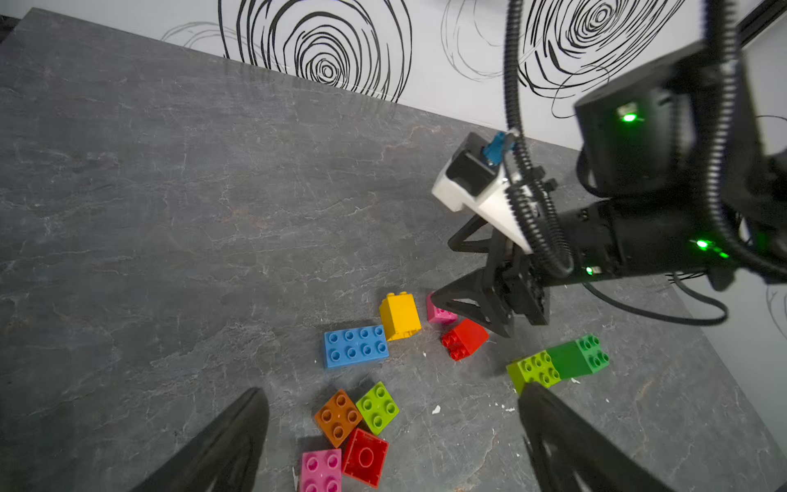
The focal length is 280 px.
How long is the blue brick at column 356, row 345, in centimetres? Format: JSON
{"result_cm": 6.1}
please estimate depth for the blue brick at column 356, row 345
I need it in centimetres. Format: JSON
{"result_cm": 27.9}
